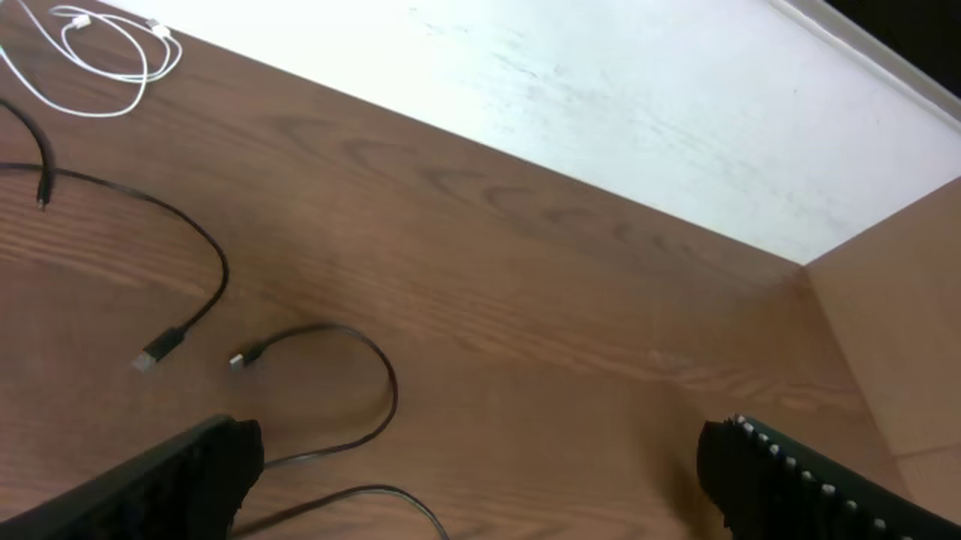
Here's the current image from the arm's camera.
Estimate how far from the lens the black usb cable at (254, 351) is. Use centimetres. Approximately 44.0 centimetres.
